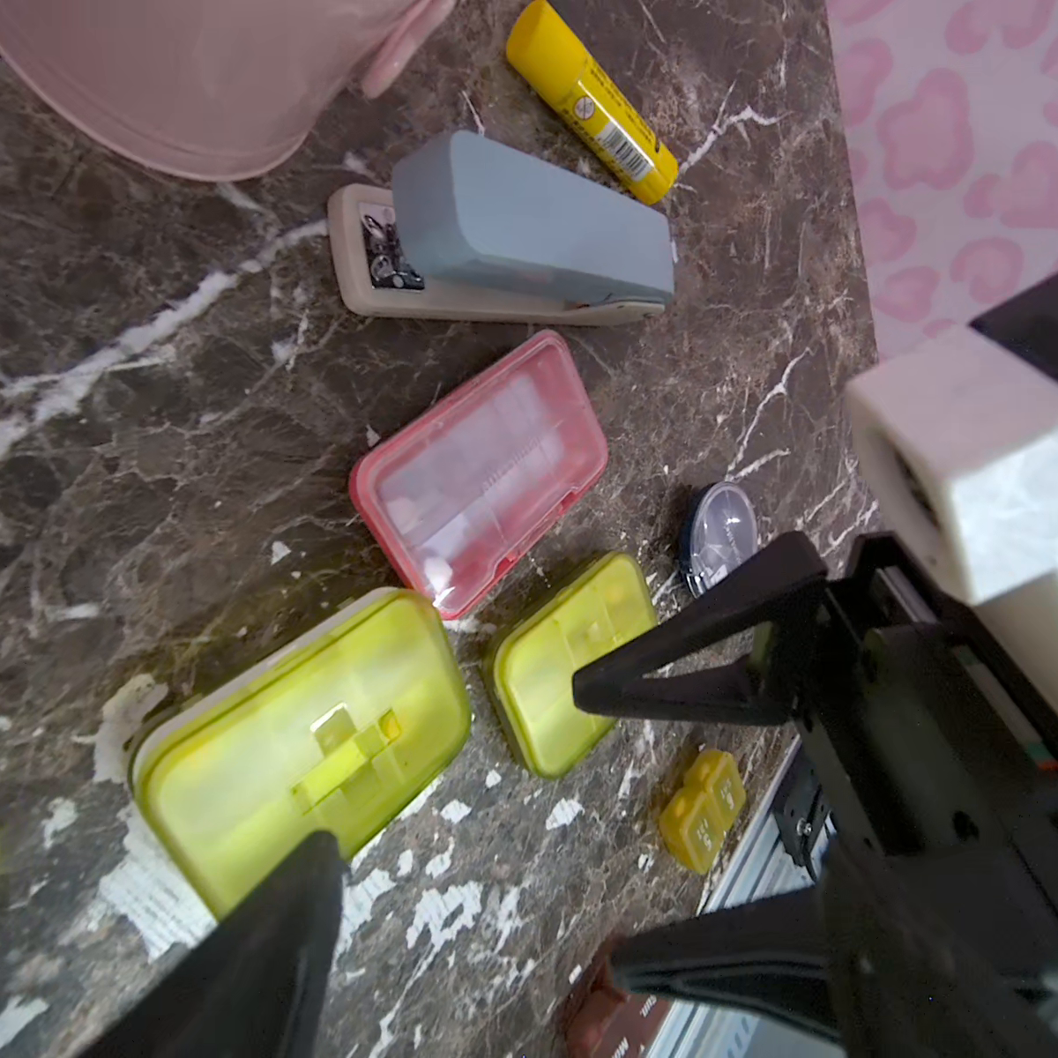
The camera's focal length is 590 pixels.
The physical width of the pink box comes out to 2.7 inches.
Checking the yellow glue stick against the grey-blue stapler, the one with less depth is the grey-blue stapler.
